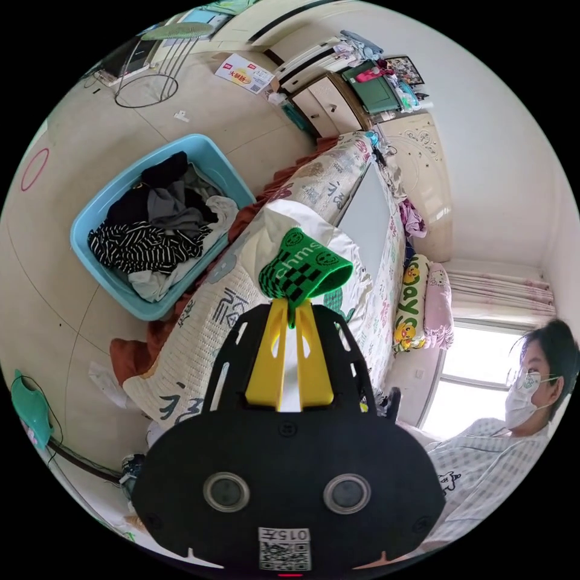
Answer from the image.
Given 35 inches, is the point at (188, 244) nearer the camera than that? Yes
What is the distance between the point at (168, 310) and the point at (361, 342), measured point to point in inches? About 33.0 inches, straight-line.
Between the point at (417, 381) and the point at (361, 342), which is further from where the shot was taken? The farther one is the point at (417, 381).
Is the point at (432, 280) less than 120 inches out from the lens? Yes
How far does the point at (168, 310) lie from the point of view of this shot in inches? 16.3 inches or so.
